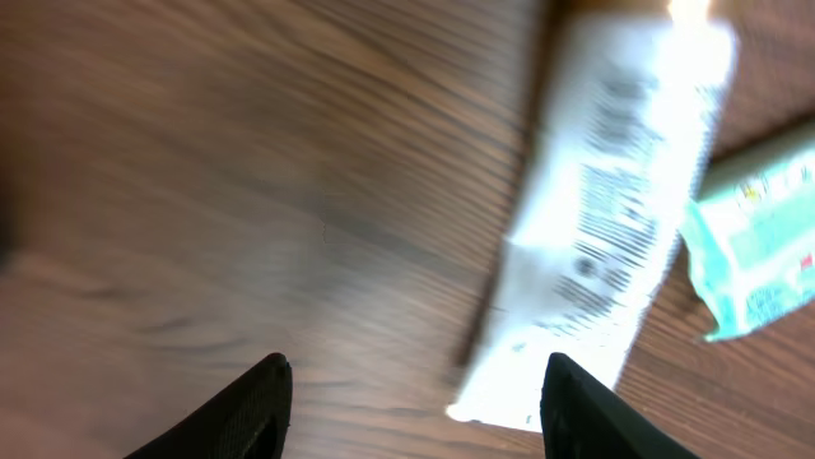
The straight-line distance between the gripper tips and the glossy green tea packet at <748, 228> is 15cm.
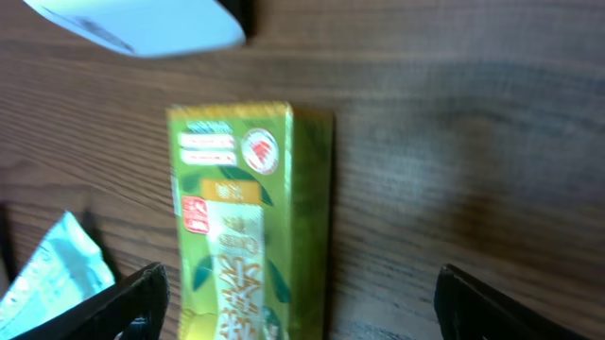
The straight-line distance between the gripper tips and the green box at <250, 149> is 5cm.
